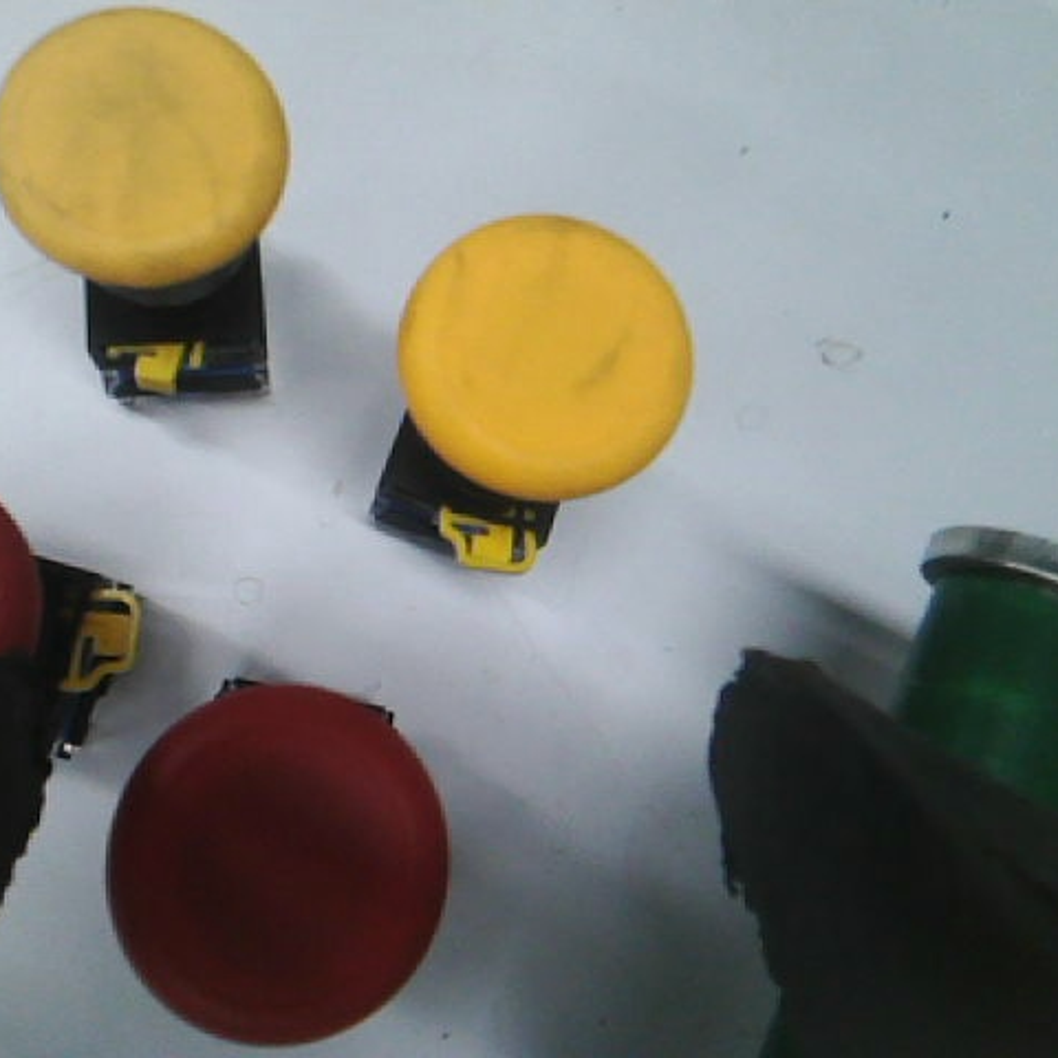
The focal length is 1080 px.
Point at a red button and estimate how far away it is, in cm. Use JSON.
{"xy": [281, 849], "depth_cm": 12.1}
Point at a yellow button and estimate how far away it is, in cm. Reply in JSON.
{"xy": [139, 133], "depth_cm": 13.7}
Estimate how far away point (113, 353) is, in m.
0.17
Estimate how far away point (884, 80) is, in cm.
23.2
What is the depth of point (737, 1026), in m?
0.19
